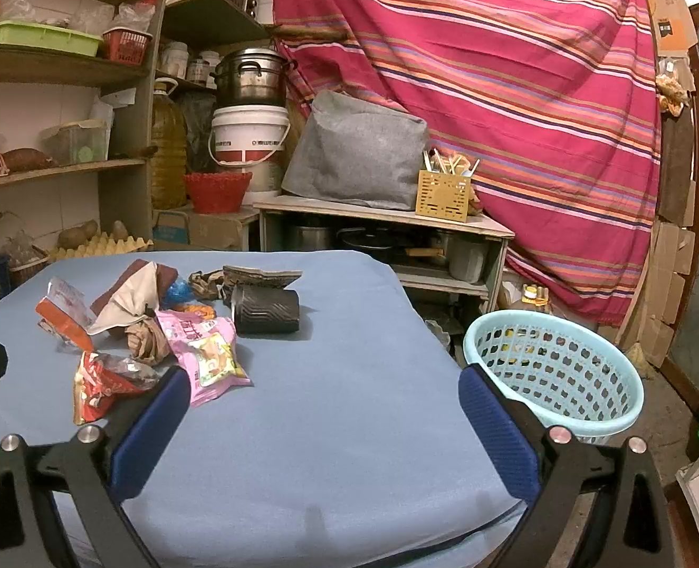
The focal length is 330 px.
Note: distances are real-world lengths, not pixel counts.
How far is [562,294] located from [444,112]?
3.015ft

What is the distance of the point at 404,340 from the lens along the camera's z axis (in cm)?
37.1

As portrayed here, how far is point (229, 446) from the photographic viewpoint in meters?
0.21

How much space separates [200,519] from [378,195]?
92.5cm

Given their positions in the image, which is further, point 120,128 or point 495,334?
point 120,128

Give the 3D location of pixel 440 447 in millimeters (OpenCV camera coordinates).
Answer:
(72, 126, 222)

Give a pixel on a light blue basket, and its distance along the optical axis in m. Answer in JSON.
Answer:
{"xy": [554, 372], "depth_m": 0.413}

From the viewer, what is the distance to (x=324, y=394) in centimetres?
27.6

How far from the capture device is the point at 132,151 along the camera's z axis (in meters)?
0.76

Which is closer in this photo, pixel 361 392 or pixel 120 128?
pixel 361 392

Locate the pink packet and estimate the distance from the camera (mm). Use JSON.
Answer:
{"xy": [204, 350], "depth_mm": 272}

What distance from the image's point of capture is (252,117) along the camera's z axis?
98.2cm

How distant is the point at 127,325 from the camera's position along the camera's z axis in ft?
0.91

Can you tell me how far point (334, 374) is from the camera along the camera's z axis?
305 millimetres

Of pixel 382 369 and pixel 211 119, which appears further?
pixel 211 119

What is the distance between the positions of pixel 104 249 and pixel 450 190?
101.7cm

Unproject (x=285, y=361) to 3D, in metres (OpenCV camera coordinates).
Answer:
(-0.064, 0.079, 0.318)

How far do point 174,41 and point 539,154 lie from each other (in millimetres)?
1544

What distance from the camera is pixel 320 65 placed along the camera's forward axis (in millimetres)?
1093
